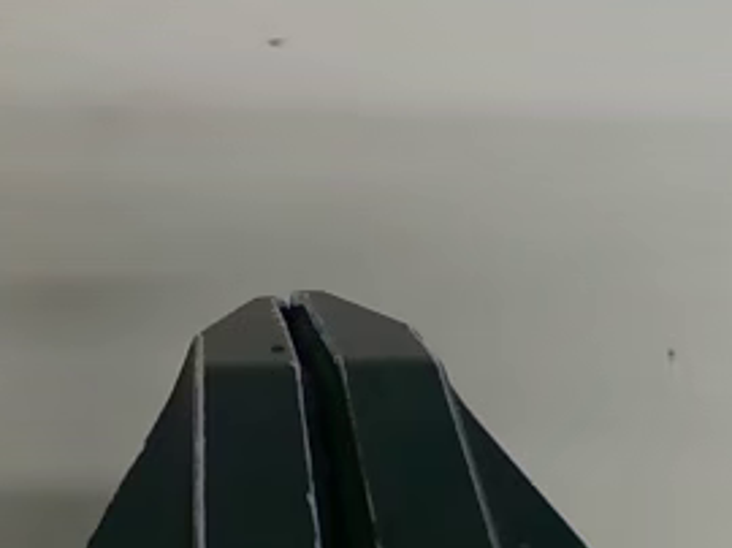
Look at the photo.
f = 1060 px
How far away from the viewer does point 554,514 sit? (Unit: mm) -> That's 68 mm.
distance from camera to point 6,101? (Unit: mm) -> About 165 mm from the camera.
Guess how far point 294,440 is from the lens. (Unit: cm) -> Its depth is about 6.9 cm.
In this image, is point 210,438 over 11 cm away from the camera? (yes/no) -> no
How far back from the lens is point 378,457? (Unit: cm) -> About 6.8 cm.
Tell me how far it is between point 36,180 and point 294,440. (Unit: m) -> Estimated: 0.101 m.
